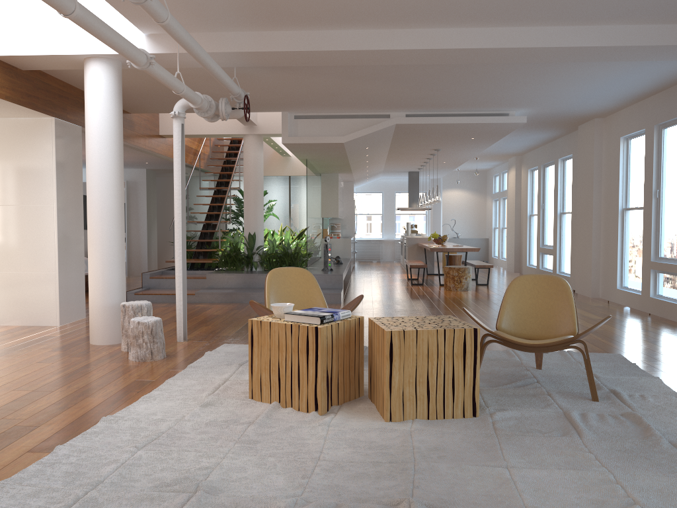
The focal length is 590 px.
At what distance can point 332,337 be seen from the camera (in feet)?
11.4

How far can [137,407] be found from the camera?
11.6 feet

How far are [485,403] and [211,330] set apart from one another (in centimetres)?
342

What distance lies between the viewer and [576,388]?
3946mm

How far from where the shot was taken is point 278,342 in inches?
139

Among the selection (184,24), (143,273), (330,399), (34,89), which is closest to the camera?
(330,399)

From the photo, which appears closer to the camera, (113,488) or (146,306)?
(113,488)

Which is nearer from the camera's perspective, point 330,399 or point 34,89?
point 330,399

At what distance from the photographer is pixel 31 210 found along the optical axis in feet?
21.0

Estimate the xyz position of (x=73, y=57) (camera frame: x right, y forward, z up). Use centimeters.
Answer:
(-240, 531, 178)

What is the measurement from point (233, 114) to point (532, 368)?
3.78m

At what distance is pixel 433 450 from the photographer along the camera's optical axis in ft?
9.40

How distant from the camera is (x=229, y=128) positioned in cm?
946

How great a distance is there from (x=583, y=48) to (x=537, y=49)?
1.27 ft

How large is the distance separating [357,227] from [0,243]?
41.5 feet

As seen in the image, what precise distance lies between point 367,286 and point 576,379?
6.64 meters

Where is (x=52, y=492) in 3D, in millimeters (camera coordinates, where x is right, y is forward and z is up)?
(-1170, 2399, -975)

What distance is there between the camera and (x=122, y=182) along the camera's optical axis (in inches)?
216

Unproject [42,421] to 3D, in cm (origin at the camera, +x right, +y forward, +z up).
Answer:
(-167, 331, -94)

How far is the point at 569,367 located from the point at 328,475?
8.76ft

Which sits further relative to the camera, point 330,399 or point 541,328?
point 541,328

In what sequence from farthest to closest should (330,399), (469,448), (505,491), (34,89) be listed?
(34,89) > (330,399) > (469,448) > (505,491)

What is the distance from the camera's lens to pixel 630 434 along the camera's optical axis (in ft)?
10.1
